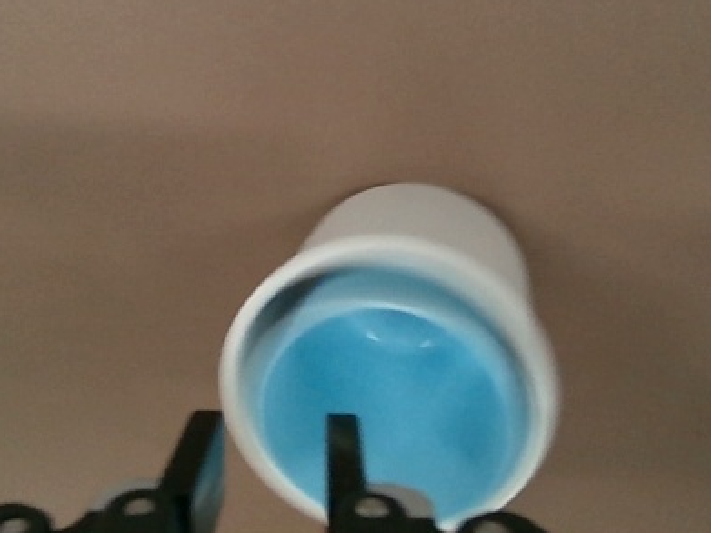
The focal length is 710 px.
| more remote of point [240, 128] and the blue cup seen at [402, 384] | point [240, 128] |
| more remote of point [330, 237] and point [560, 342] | point [560, 342] |
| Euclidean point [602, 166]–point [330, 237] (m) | 0.111 |
